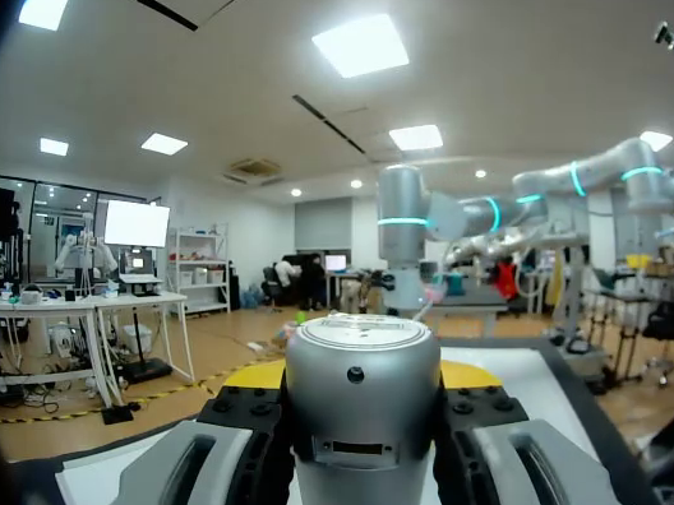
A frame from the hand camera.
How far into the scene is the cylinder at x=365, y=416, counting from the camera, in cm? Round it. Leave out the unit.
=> 7
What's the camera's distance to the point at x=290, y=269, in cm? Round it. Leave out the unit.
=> 552
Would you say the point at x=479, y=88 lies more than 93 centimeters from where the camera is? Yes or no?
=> yes
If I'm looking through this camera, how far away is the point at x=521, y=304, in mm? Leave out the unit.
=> 4096
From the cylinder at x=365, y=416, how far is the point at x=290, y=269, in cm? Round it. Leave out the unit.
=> 554
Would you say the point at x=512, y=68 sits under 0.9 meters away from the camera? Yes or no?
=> no
